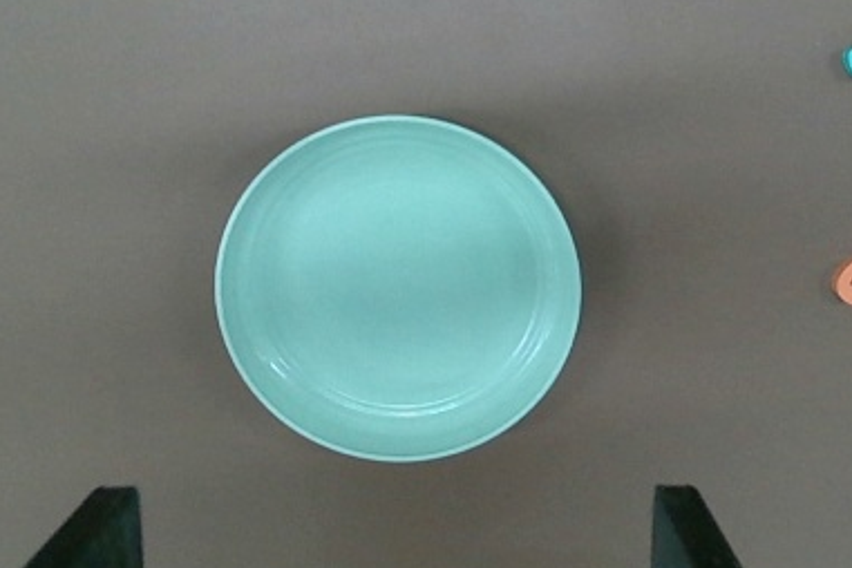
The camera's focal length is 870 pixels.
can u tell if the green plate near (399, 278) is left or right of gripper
left
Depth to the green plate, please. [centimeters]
48.9 centimetres
